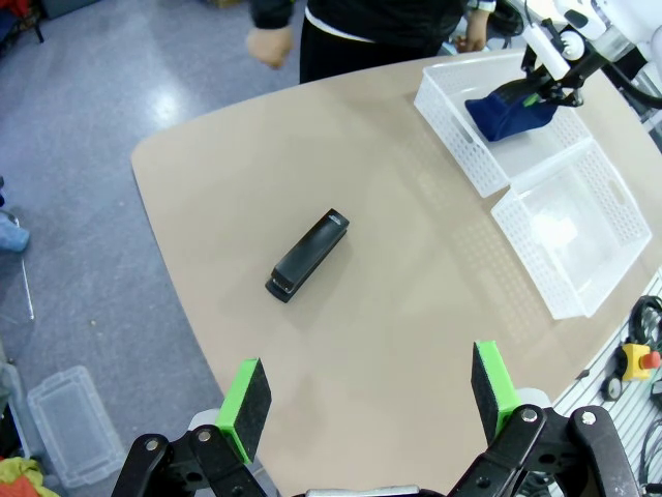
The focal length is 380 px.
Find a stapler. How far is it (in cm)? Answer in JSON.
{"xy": [308, 256], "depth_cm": 39.4}
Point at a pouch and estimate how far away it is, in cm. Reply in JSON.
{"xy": [506, 116], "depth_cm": 49.2}
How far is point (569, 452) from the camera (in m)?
0.08
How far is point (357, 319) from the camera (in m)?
0.44
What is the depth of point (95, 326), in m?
1.18
